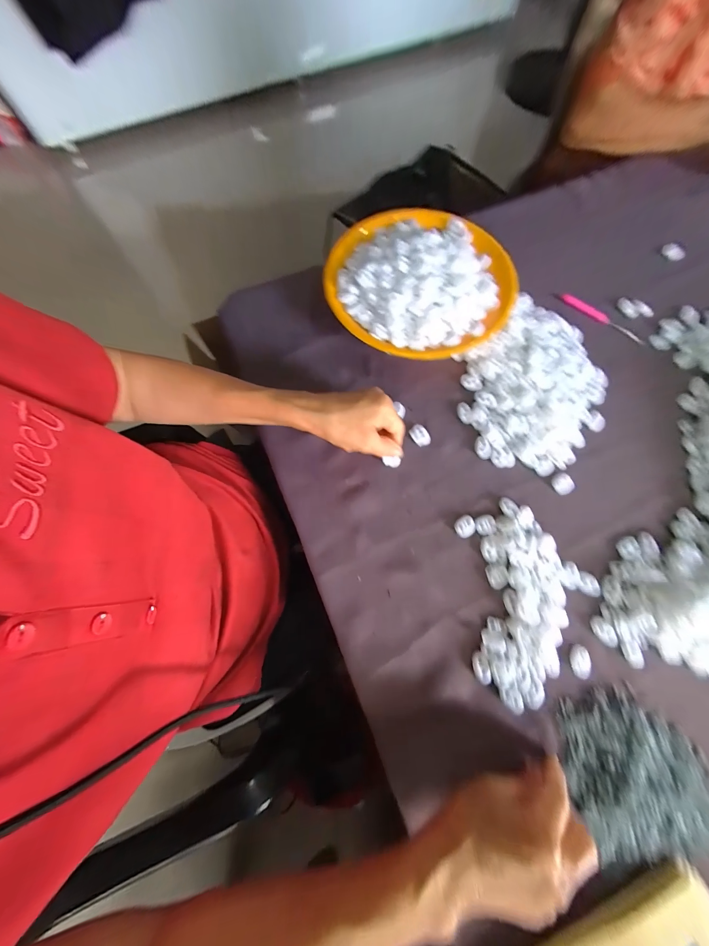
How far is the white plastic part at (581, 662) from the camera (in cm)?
29.3
